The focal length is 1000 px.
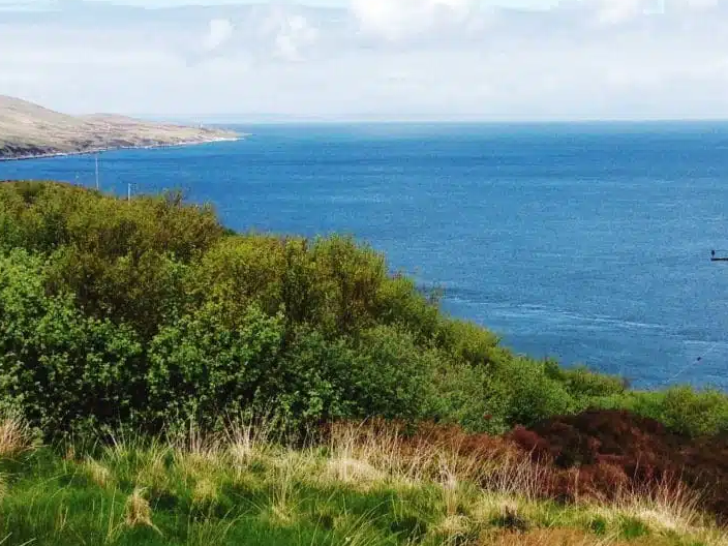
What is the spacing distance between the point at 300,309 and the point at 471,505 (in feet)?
33.1

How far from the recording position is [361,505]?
9.26 m

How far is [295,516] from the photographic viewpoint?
864 cm

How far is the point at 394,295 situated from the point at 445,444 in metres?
12.9

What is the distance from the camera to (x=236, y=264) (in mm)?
19015

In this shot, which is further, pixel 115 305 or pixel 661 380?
pixel 661 380

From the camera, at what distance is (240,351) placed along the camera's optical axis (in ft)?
45.3

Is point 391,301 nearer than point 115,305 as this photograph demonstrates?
No

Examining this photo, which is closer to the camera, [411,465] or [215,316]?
[411,465]

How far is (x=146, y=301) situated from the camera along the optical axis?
16467mm

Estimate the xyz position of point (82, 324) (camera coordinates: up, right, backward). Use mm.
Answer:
(-700, -3661, -13433)

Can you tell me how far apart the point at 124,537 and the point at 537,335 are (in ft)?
191

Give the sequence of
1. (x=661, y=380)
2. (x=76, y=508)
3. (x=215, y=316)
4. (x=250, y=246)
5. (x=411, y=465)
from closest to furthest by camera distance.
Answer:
(x=76, y=508) → (x=411, y=465) → (x=215, y=316) → (x=250, y=246) → (x=661, y=380)

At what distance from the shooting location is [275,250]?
2024 cm

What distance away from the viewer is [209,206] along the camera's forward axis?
25.6 meters

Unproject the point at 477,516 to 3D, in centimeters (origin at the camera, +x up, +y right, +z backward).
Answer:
(-230, 107, -917)

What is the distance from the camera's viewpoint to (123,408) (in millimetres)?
13237

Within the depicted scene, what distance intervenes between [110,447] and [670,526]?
256 inches

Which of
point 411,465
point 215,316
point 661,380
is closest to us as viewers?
point 411,465

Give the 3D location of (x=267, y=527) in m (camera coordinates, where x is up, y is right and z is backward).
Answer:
(-2.13, -0.80, -8.25)

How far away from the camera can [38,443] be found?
35.3 ft

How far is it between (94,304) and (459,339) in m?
15.6

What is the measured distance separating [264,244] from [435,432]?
813 cm
